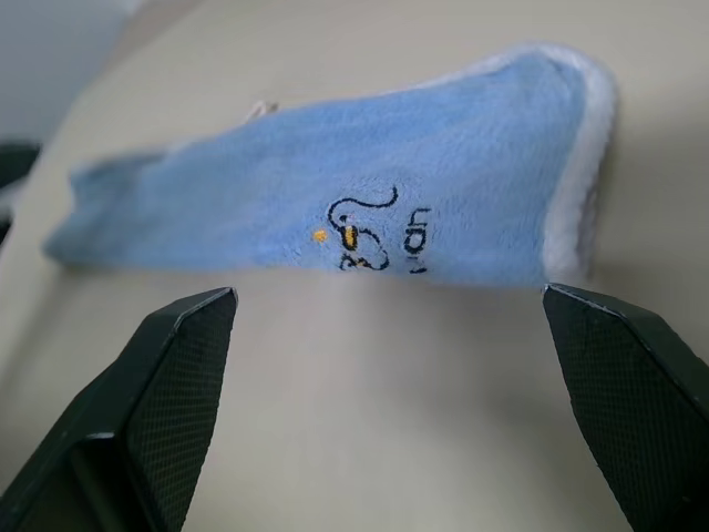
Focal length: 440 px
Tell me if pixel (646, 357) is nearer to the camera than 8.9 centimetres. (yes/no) yes
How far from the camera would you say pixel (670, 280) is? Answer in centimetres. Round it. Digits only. 11
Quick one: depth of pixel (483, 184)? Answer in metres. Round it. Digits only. 0.15
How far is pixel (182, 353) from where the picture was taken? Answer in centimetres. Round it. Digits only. 7
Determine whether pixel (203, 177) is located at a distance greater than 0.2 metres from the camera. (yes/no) yes
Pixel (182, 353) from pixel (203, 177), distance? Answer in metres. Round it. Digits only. 0.23
